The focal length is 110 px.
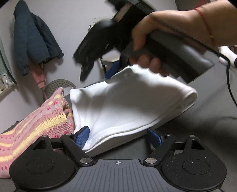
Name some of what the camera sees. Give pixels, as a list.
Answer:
- dark jacket (32, 37)
- folded white garment (133, 103)

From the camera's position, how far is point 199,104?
0.650ft

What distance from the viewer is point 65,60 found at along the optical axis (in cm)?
121.4

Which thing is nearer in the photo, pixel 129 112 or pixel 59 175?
pixel 59 175

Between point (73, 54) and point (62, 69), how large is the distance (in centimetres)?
23.2

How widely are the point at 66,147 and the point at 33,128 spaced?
13.6 cm

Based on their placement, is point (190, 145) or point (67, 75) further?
point (67, 75)

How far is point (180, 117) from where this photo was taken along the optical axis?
0.614ft

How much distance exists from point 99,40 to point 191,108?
21.1 centimetres

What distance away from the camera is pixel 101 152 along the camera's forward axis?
0.159m

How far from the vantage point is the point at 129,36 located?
0.477ft

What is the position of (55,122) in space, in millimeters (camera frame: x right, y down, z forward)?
(-93, 30, 145)

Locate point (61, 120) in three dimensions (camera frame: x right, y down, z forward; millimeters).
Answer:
(-84, 26, 148)

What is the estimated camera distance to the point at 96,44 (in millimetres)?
134

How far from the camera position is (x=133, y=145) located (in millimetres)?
166

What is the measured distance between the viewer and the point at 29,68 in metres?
0.772

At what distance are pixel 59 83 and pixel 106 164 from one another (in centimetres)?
145.6

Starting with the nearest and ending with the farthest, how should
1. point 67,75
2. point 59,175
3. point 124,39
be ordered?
point 59,175 → point 124,39 → point 67,75
